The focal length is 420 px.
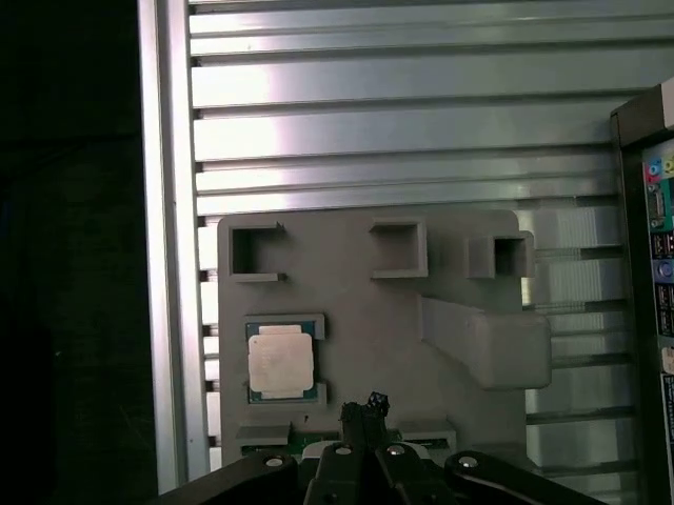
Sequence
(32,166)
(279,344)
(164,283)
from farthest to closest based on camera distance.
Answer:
1. (32,166)
2. (164,283)
3. (279,344)

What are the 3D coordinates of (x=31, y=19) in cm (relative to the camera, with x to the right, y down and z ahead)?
(-85.0, -66.8, 115.4)

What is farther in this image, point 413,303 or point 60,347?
point 60,347

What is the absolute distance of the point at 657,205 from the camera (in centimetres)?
28.1

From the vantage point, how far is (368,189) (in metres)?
0.309

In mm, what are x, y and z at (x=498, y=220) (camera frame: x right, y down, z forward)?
(119, -28, 304)

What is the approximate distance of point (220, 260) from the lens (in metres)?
0.301

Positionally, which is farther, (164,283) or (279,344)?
(164,283)

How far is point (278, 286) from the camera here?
29.9cm

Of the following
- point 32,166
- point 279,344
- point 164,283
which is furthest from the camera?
point 32,166

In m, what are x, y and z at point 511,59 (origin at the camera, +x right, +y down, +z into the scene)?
(0.133, -0.151, 0.313)

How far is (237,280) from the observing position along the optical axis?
0.260 meters

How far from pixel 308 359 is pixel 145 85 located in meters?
0.232

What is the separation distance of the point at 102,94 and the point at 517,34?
3.873 ft

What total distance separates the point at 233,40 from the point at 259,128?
71 millimetres

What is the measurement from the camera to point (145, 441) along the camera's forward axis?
1.110 m

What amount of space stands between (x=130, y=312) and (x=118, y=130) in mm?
503

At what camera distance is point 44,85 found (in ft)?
3.767

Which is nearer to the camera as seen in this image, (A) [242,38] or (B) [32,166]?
(A) [242,38]

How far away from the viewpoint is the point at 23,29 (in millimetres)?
1154

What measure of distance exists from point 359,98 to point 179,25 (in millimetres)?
145

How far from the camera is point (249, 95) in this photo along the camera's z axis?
1.014ft

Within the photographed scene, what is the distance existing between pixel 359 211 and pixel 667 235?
20.9 cm
